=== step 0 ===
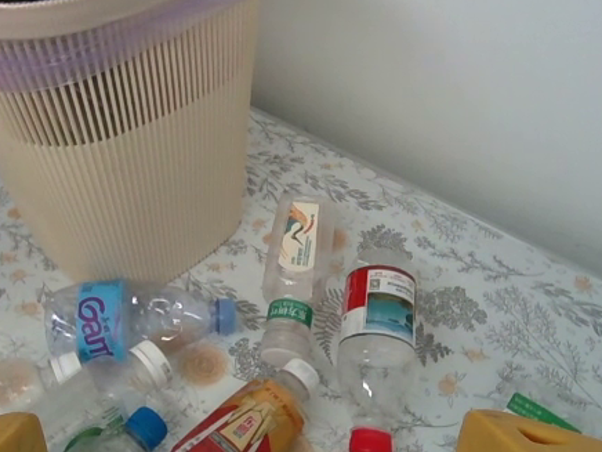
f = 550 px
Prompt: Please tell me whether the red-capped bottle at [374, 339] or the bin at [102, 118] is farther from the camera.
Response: The red-capped bottle

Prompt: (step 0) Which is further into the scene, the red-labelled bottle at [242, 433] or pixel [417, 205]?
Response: Pixel [417, 205]

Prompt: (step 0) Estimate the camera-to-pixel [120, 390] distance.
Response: Around 39.2 cm

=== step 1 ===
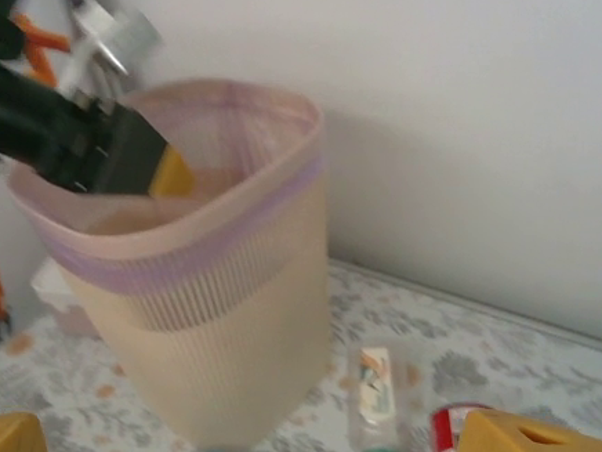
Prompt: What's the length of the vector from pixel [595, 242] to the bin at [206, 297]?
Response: Around 43.0 cm

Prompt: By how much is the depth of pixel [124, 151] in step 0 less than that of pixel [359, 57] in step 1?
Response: 24.9 cm

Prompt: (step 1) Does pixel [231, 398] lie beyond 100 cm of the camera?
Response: No

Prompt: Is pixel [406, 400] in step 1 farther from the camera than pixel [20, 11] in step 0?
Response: Yes

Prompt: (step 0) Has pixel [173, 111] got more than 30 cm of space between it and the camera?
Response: Yes

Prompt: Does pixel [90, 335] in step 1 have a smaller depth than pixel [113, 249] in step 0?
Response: No

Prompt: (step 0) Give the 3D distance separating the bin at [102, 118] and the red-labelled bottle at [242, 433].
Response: Around 23.7 cm

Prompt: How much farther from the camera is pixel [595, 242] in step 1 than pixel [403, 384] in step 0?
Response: 16.5 cm

